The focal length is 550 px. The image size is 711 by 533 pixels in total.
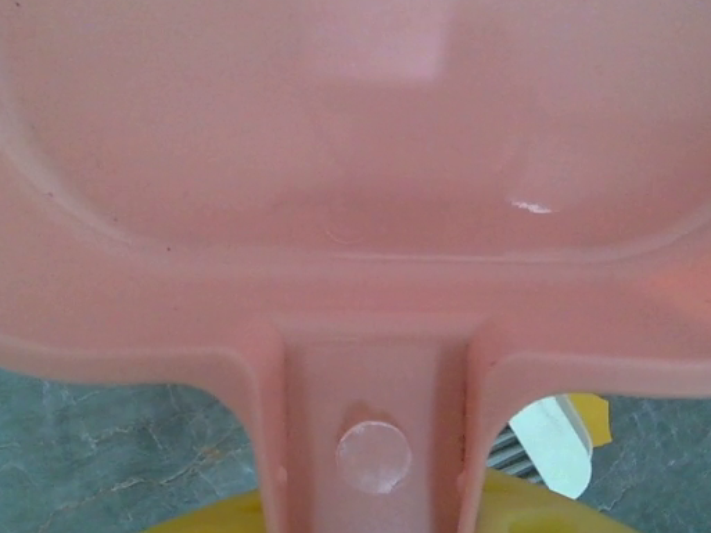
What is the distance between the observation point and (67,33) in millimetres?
78

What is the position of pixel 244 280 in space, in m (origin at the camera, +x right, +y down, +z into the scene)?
(-0.015, 0.002, 0.075)

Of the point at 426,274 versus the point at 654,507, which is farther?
the point at 654,507

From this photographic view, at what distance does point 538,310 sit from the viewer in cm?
6.6

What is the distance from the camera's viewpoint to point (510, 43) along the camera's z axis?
75mm

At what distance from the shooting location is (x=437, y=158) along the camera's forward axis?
0.08 meters

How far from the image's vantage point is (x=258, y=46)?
0.08m

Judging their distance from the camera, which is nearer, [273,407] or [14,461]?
[273,407]

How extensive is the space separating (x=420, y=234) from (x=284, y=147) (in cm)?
2.3

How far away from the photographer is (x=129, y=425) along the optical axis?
0.28m

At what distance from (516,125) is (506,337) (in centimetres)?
3.4

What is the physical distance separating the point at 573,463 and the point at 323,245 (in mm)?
300

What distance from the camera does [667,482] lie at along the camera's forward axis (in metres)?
0.37

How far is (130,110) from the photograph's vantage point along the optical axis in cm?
8.0

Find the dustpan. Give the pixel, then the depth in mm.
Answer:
[372,165], 80 mm

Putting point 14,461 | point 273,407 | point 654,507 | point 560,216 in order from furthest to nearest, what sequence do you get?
1. point 654,507
2. point 14,461
3. point 560,216
4. point 273,407

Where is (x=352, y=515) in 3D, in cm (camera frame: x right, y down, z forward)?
(0.0, 3.0, 6.4)
